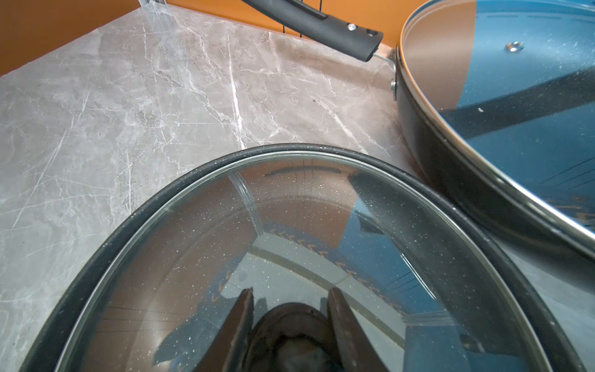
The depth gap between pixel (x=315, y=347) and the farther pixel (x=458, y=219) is 2.5 inches.
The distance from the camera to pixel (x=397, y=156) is 8.9 inches.
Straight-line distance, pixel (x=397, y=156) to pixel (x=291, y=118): 5.1 inches.
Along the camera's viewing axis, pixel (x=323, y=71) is 12.1 inches out.
